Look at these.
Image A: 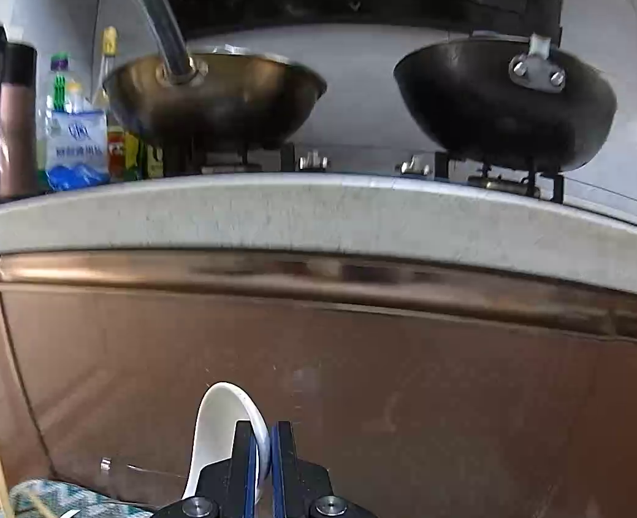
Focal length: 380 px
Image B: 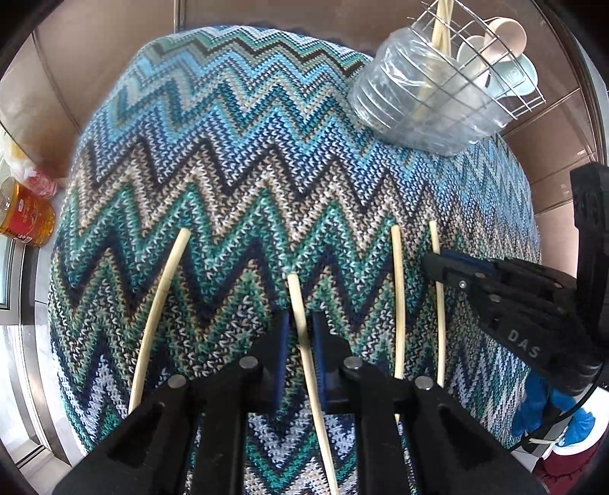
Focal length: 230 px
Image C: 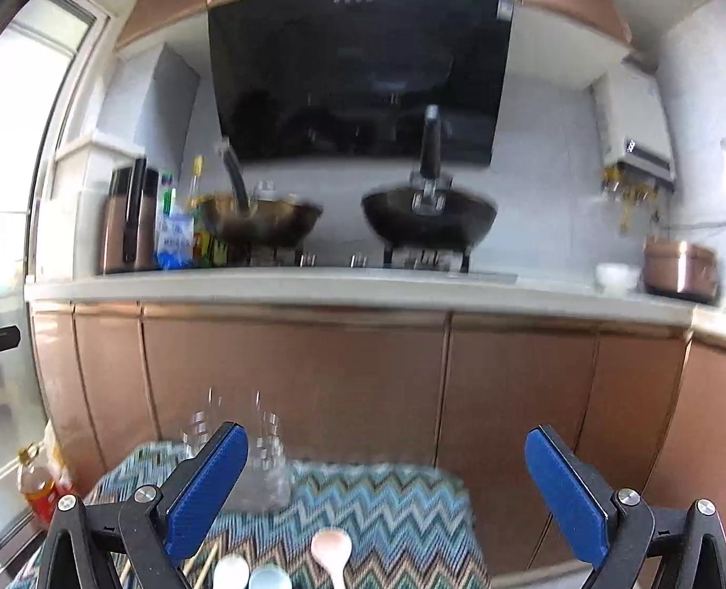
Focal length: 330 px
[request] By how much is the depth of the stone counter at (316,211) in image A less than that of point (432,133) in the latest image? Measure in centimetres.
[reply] 23.4 centimetres
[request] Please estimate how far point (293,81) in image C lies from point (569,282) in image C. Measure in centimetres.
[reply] 113.7 centimetres
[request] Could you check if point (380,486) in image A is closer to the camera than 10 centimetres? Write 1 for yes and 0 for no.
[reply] 0
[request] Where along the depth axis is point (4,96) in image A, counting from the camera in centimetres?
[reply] 34.1 centimetres
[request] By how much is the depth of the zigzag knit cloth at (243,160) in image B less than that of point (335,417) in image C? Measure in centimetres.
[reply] 39.2 centimetres
